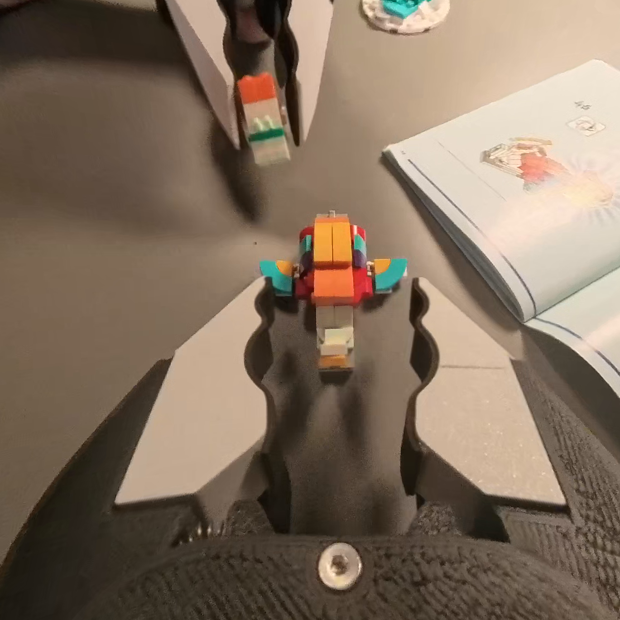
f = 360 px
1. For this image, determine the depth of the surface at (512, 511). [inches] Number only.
2.3
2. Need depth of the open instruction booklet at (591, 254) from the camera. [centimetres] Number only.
16.5
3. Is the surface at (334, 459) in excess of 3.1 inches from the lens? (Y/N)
Y
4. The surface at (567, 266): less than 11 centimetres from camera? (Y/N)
N
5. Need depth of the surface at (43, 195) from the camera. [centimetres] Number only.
21.7
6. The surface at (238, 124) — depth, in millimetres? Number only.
179
